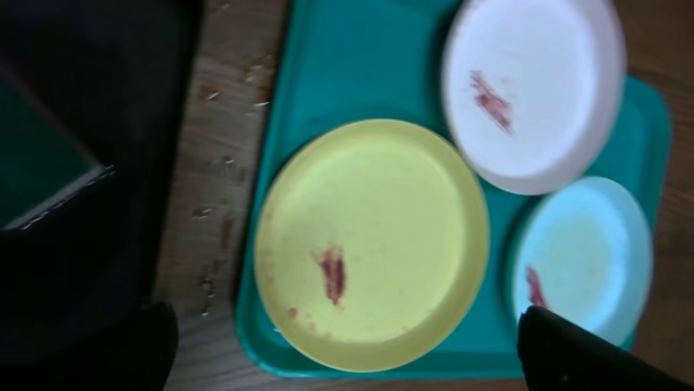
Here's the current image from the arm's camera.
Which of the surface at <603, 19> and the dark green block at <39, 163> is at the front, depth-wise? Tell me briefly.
The dark green block at <39, 163>.
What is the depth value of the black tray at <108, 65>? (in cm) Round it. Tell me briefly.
21cm from the camera.
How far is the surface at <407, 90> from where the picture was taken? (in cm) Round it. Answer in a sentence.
The depth is 28cm.
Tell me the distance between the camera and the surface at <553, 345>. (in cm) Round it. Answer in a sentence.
The camera is 8cm from the surface at <553, 345>.
